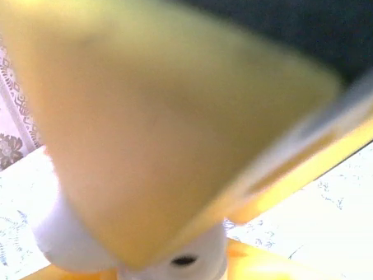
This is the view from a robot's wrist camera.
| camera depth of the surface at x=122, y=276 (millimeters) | 56 |
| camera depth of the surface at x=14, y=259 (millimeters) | 363 |
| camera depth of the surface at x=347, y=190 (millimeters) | 374 |
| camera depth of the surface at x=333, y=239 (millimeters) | 320 |
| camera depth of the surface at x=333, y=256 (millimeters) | 303 |
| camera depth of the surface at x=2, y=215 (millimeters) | 443 |
